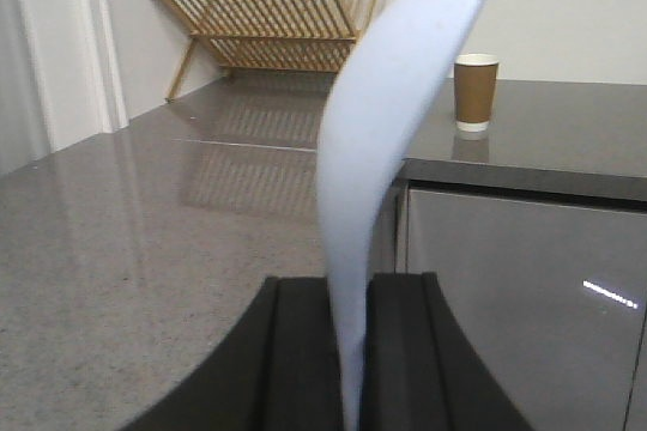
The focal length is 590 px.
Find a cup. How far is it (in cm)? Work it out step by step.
Location: (476, 71)
Edge pixels: (476, 54), (476, 131)
Size in the image = 131 − 54 = 77 px
Physical size ≈ 15.0 cm
Distance = focal length × physical size / size in the image = 590 × 15.0 / 77 = 114.9 cm
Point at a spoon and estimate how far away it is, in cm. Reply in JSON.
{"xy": [388, 83], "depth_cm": 10.4}
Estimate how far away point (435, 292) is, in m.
0.109
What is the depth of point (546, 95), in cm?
136.1
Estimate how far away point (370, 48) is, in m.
0.107
